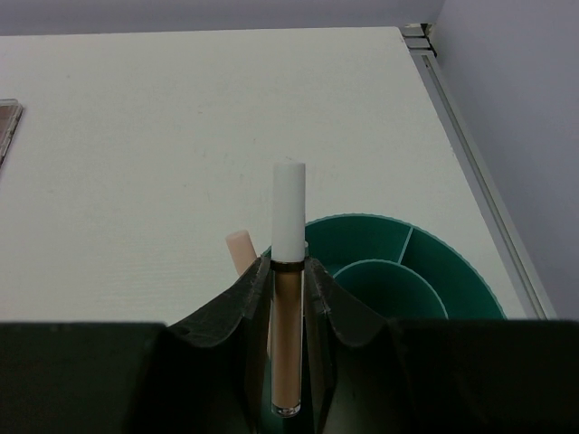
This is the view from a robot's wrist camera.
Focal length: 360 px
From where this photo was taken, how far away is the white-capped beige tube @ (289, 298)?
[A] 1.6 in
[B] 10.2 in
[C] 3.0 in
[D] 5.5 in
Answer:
D
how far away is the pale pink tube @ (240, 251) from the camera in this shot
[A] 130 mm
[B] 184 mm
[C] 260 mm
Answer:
B
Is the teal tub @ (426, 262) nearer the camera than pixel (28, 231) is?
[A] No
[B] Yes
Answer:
B
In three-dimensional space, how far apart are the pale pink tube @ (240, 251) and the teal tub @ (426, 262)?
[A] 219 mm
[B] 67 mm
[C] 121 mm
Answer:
C
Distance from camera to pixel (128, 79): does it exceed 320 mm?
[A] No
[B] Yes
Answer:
B
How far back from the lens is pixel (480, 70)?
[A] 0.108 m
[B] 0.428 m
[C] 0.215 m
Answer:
B
